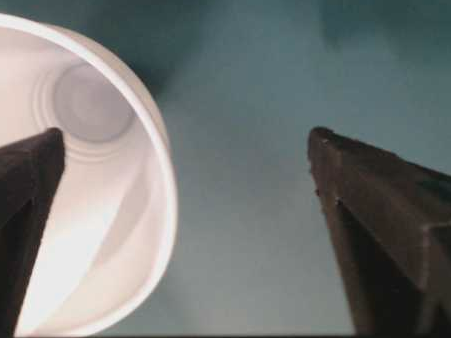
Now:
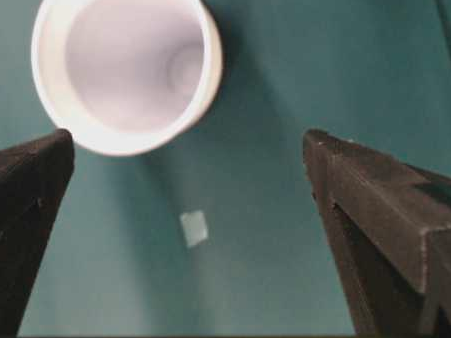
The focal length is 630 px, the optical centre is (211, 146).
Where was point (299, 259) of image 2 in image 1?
[255, 97]
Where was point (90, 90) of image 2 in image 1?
out of view
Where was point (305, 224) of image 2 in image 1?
[253, 39]
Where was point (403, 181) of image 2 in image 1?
on the gripper
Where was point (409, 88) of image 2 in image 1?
out of view
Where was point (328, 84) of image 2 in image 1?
out of view
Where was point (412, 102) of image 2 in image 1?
out of view
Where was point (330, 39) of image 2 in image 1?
out of view
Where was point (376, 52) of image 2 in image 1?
out of view
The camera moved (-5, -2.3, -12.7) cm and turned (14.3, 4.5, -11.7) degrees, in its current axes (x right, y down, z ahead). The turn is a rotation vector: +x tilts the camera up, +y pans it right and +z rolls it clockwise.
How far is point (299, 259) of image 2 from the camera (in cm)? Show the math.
Match in image 1: (255, 97)
Lens distortion: small
With the camera's turn undone = (255, 97) rotated by (-14.3, -4.5, 11.7) degrees = (199, 259)
Parallax in x = 199 - 299 = -100 px
Pixels from centre = 199 - 211 = -12 px
Depth = (focal length × move right - pixels from centre × move ahead) / parallax = (630 × (-5) - (-12) × (-12.7)) / (-100) = (-3150 - 152.4) / (-100) = -3302.4 / (-100) = 33.0 cm
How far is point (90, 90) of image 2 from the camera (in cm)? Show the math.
Match in image 1: out of view, so can't triangulate
Estimated depth ≈ 27.4 cm
